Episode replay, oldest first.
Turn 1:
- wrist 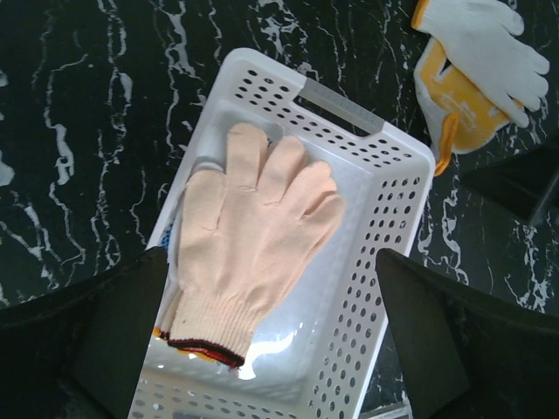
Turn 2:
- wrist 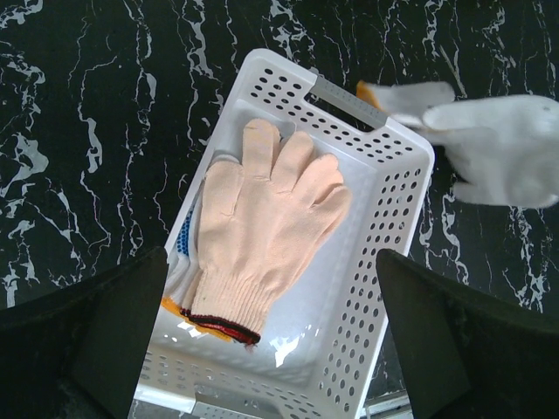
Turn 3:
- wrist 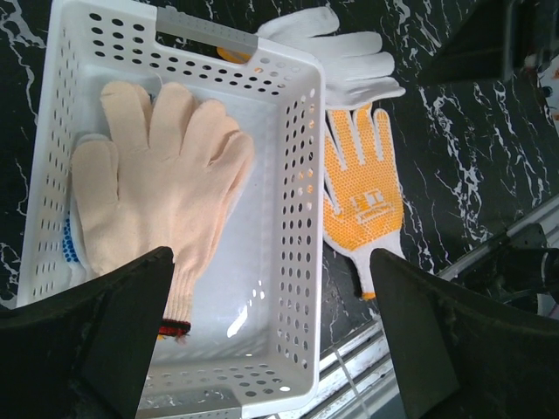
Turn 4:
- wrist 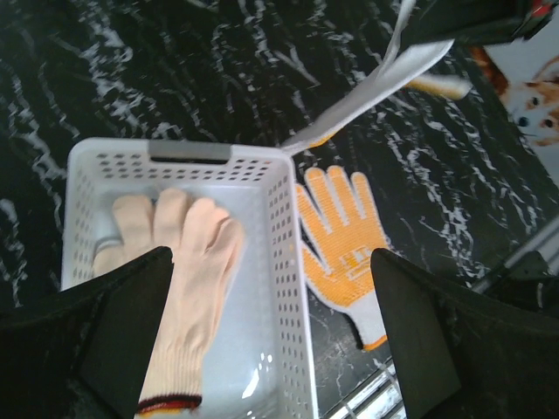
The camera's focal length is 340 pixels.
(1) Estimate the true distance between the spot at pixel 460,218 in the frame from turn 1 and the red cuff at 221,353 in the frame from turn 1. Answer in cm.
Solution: 33.3 centimeters
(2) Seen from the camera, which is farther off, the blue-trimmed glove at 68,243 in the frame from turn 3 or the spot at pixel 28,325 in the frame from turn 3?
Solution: the blue-trimmed glove at 68,243 in the frame from turn 3
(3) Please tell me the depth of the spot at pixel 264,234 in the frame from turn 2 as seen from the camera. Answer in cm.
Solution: 33.5 centimeters
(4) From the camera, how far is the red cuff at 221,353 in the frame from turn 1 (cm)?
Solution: 29.3 centimeters
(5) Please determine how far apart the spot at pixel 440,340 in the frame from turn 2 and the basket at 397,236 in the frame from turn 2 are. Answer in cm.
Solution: 26.1 centimeters
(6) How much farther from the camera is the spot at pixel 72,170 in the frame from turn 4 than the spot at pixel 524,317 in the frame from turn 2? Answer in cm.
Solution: 21.9 centimeters
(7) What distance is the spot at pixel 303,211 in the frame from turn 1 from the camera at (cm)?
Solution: 33.3 centimeters
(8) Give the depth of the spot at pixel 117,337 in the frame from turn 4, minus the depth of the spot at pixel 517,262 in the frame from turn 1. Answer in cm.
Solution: -36.0 centimeters
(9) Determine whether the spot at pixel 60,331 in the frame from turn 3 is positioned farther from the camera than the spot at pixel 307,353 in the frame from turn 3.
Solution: no
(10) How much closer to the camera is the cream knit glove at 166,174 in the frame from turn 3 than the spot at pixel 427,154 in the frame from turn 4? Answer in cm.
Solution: 24.2 centimeters
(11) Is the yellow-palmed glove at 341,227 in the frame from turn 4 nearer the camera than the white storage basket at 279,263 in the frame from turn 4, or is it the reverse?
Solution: the white storage basket
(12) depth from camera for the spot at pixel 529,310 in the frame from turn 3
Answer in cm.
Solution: 50.8 centimeters
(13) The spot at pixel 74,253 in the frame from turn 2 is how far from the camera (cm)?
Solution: 31.2 centimeters
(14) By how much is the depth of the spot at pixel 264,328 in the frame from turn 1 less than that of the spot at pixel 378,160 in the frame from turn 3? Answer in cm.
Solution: 7.2 centimeters
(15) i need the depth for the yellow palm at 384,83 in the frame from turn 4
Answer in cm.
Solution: 28.1 centimeters
